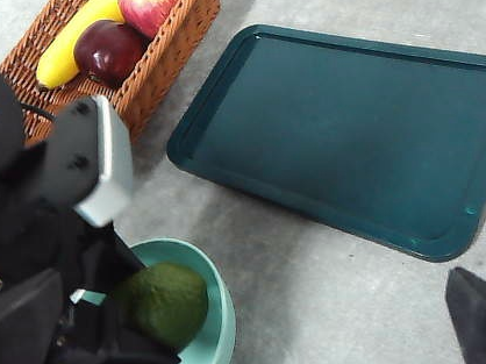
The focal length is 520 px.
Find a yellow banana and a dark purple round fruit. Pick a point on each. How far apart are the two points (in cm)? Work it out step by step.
Yellow banana: at (56, 64), depth ≈ 53.3 cm
Dark purple round fruit: at (108, 50), depth ≈ 49.3 cm
Difference across the image ≈ 6.4 cm
Depth difference = 53.3 - 49.3 = 4.0 cm
Total distance = √(difference across the image² + depth difference²) = √(6.4² + 4.0²) = 7.5 cm
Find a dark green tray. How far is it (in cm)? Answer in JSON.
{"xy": [379, 140], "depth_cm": 39.4}
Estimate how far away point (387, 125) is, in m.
0.398
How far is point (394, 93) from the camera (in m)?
0.410
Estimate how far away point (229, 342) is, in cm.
32.4
